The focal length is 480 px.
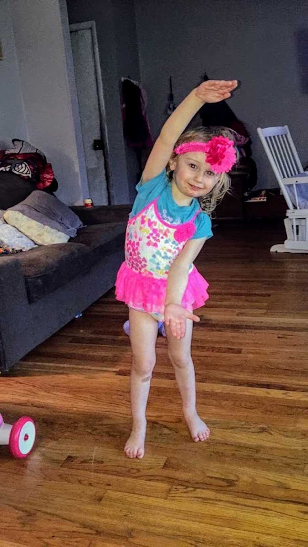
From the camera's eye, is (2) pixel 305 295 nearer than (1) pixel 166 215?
No

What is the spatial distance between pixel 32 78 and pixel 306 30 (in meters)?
3.30

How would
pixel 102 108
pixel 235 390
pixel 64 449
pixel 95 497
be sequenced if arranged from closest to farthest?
pixel 95 497 → pixel 64 449 → pixel 235 390 → pixel 102 108

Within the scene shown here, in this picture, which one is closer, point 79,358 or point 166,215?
point 166,215

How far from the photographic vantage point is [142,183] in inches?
55.6

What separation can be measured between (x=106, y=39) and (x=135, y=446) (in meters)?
4.80

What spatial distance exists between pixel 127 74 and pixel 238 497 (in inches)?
206

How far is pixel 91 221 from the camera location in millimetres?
3488

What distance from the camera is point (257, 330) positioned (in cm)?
247

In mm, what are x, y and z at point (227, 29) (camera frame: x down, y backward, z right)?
(-2900, -5637, 875)

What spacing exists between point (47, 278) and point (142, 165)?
387 cm

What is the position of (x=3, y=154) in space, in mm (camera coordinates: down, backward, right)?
(-831, -3301, -1047)

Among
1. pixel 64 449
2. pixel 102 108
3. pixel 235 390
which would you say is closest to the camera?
pixel 64 449

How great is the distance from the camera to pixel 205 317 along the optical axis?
2699 mm

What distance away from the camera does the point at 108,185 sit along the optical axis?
543cm

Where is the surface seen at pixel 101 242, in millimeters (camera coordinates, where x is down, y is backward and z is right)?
(-190, -2910, -320)

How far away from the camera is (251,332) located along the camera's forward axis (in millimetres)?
2453

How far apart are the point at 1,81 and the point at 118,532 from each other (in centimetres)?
342

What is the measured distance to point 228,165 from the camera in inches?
49.3

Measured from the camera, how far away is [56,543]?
3.96 feet

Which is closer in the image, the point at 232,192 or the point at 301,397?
the point at 301,397

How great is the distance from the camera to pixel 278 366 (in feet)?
6.79

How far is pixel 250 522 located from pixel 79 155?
3.38 m
